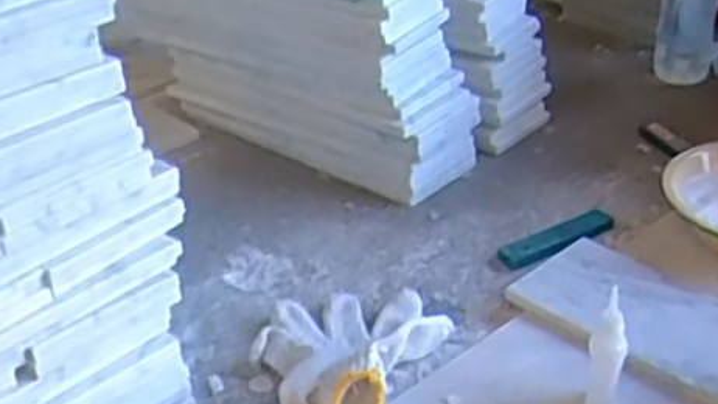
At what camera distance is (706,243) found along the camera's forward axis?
0.804 metres

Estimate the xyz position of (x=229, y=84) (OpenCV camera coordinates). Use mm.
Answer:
(-124, -113, 997)

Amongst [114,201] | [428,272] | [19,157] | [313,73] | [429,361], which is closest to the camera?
[19,157]

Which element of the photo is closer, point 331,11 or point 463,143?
point 331,11

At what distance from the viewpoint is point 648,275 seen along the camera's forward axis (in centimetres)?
76.2

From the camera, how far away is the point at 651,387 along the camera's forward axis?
0.648 meters

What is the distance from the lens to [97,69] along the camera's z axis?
0.594 m

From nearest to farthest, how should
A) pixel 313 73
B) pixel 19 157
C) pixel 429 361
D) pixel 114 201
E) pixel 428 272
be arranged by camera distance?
pixel 19 157
pixel 114 201
pixel 429 361
pixel 428 272
pixel 313 73

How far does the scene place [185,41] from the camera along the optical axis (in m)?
0.999

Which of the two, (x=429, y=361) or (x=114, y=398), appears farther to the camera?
(x=429, y=361)

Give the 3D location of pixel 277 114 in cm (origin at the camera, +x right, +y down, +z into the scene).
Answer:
(-7.6, -8.4, 97.8)

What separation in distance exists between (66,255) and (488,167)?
1.511 feet

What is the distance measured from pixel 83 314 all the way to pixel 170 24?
0.448m

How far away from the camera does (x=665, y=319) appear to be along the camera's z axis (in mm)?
710

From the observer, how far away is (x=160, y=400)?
0.657m

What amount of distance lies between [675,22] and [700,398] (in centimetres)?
53.5

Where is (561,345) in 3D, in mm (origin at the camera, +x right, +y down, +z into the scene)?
(145, 103, 698)

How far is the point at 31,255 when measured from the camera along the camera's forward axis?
58.8 centimetres

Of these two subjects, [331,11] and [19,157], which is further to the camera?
[331,11]

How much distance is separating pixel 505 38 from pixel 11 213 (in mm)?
553

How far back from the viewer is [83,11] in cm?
58.4

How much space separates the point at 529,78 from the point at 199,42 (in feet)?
1.061

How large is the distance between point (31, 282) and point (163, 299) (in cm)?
8.8
